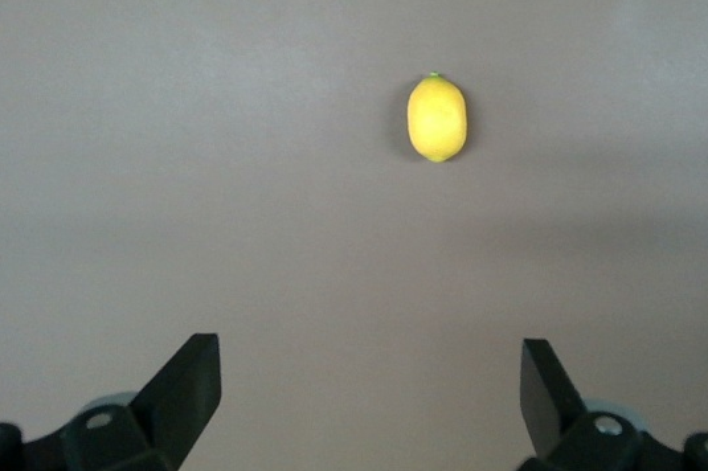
<question>For the next grasp on the yellow lemon located at (x=436, y=101), shift left or shift right?</question>
<answer>right</answer>
<question>Does the robot need to move its hand up or down, as its camera sees things, to point at the yellow lemon located at (x=436, y=101)?</question>
<answer>up</answer>
<question>Would the hand remain short of the yellow lemon located at (x=436, y=101) following a 8 inches forward move along its axis?</question>
<answer>yes</answer>
